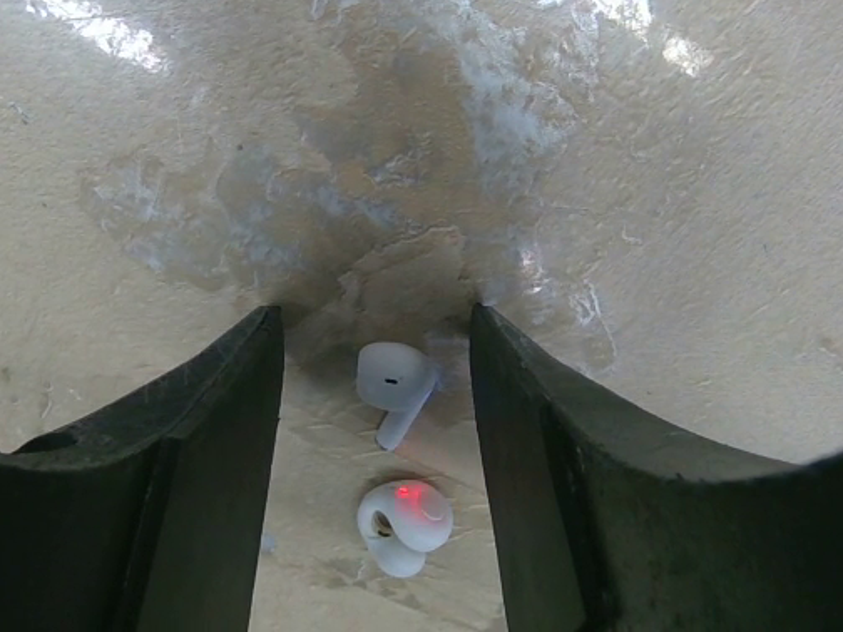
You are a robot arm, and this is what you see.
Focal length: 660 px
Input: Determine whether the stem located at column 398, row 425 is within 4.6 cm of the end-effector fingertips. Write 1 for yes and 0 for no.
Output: 1
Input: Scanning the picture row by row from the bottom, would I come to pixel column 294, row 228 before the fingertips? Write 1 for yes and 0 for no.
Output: 0.
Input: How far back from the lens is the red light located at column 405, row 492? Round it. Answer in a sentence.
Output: The depth at the red light located at column 405, row 492 is 16 cm.
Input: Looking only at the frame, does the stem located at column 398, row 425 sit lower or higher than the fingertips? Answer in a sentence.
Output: In the frame, the stem located at column 398, row 425 appears lower than the fingertips.
